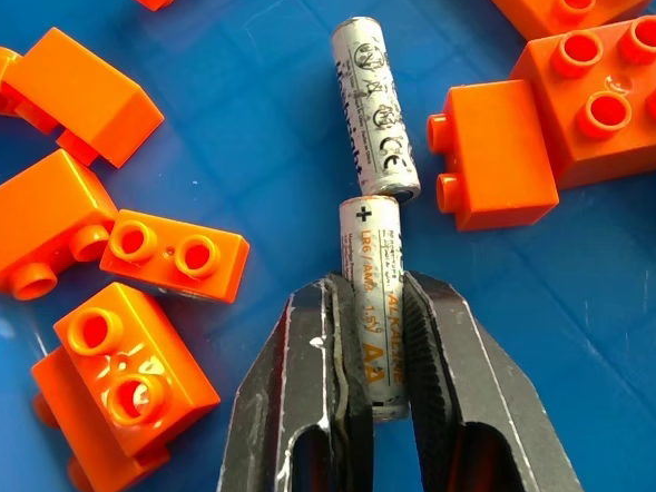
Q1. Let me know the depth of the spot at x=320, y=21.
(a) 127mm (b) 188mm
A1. a

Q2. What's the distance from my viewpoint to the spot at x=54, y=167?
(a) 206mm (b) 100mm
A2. b

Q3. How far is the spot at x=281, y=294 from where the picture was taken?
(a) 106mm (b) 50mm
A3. a

